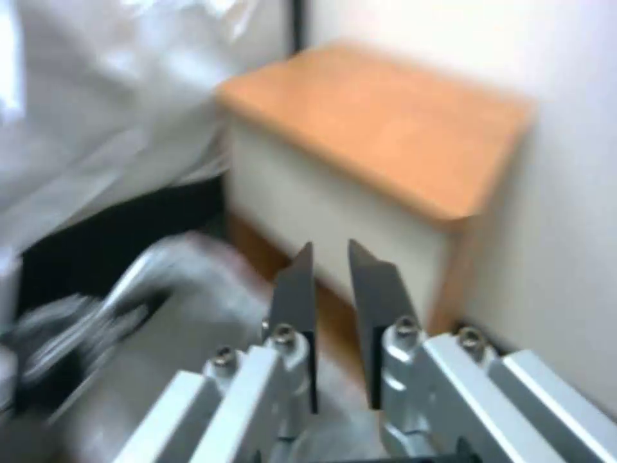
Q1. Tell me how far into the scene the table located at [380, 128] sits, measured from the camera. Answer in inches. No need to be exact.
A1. Looks like 16 inches.

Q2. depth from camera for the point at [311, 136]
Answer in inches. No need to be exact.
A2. It's about 15 inches away.

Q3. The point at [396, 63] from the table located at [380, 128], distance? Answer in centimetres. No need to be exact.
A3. Estimated: 24 centimetres.

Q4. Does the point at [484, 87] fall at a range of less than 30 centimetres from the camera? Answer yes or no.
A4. No

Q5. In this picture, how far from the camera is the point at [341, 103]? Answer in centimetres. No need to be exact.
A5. The camera is 47 centimetres from the point at [341, 103].

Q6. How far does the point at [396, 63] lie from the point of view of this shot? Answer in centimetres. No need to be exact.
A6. Approximately 60 centimetres.

